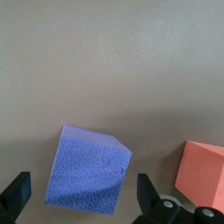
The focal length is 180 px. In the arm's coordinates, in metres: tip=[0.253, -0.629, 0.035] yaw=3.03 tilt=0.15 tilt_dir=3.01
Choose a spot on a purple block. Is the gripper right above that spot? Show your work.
Purple block: at (87, 168)
Spot straight below the gripper: (84, 182)
Offset right in the picture ≈ 0.001 m
Offset up in the picture ≈ 0.019 m
Picture right, in the arm's axes = (cos(yaw), sin(yaw)) = (cos(3.03), sin(3.03)) = (-0.994, 0.111)
Picture up, in the arm's axes = (-sin(yaw), cos(yaw)) = (-0.111, -0.994)
Move = offset right × picture right + offset up × picture up = 0.001 × (-0.994, 0.111) + 0.019 × (-0.111, -0.994) = (-0.003, -0.019) m
New position = tip + move = (0.253, -0.629) + (-0.003, -0.019) = (0.250, -0.648) m
Length of the move = √((-0.003)² + (-0.019)²) = 0.019 m
Lined up (within 0.02 m)? 0.019 < 0.02, so yes
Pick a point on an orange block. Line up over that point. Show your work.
Orange block: at (208, 179)
Spot straight below the gripper: (84, 182)
Offset right in the picture ≈ 0.123 m
Offset up in the picture ≈ -0.007 m
Picture right, in the arm's axes = (cos(yaw), sin(yaw)) = (cos(3.03), sin(3.03)) = (-0.994, 0.111)
Picture up, in the arm's axes = (-sin(yaw), cos(yaw)) = (-0.111, -0.994)
Move = offset right × picture right + offset up × picture up = 0.123 × (-0.994, 0.111) + (-0.007) × (-0.111, -0.994) = (-0.121, 0.021) m
New position = tip + move = (0.253, -0.629) + (-0.121, 0.021) = (0.132, -0.608) m
Length of the move = √((-0.121)² + 0.021²) = 0.123 m
Already lined up (within 0.02 m)? 0.123 ≥ 0.02, so no
